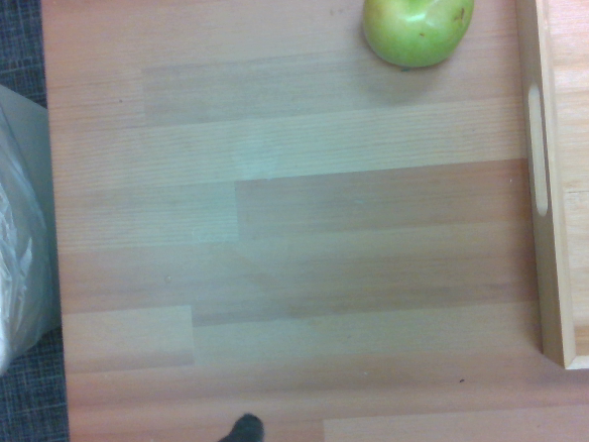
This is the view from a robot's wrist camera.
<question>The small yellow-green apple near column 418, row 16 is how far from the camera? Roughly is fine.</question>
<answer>Approximately 33 centimeters</answer>
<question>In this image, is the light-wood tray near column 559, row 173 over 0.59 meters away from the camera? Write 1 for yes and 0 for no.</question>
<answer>0</answer>
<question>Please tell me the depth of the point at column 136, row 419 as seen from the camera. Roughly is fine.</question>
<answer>Approximately 37 centimeters</answer>
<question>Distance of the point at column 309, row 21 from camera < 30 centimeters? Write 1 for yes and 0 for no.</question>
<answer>0</answer>
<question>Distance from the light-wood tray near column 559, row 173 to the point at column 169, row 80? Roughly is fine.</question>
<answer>Approximately 23 centimeters</answer>
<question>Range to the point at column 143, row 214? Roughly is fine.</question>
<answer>Approximately 37 centimeters</answer>
